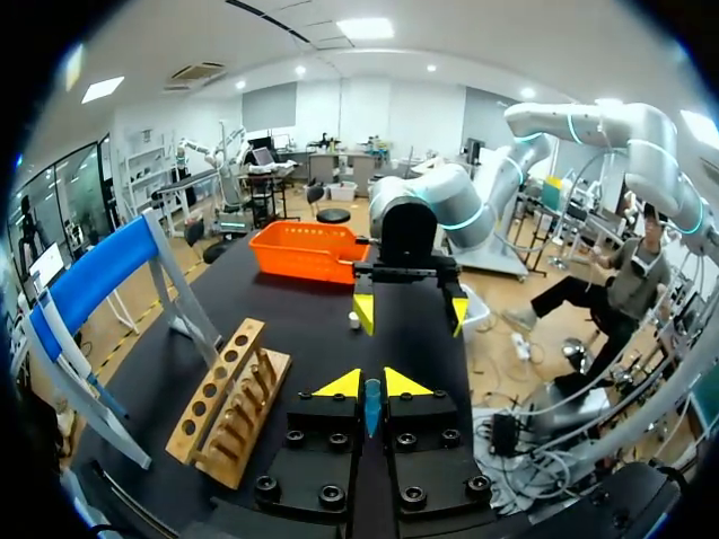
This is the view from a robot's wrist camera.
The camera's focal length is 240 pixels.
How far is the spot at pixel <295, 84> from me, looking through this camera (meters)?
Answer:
About 4.161 m.
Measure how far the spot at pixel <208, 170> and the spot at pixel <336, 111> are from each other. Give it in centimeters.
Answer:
About 305.4 cm.
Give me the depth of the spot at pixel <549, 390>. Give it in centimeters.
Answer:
About 67.3 cm.
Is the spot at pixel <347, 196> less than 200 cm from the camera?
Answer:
No.
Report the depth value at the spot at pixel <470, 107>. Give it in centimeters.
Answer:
About 383.8 cm.
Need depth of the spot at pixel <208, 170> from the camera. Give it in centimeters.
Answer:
About 292.7 cm.
